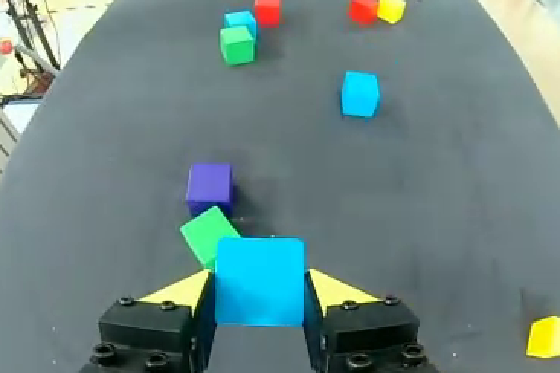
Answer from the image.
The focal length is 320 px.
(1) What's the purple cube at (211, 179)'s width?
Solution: approx. 3.1 cm
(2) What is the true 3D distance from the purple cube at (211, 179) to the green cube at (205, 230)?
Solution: approx. 3.7 cm
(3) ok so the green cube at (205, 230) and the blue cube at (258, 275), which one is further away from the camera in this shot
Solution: the green cube
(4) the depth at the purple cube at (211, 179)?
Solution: approx. 21.9 cm
